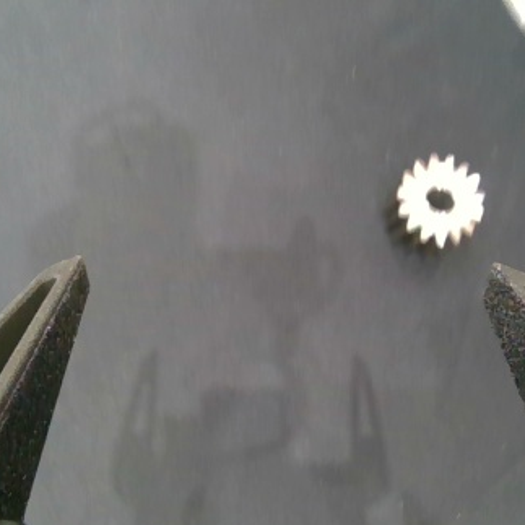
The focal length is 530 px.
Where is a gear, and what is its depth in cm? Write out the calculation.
Pixel: (439, 195)
Edge pixels: (403, 178), (477, 224)
Span in the image = √((477 − 403)² + (224 − 178)²) = 87 px
True span ≈ 4.2 cm
Distance = focal length × true span ÷ span in the image = 530 × 4.2 ÷ 87 = 25.6 cm
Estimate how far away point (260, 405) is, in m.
0.260
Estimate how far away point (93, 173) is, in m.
0.274
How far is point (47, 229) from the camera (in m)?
0.268
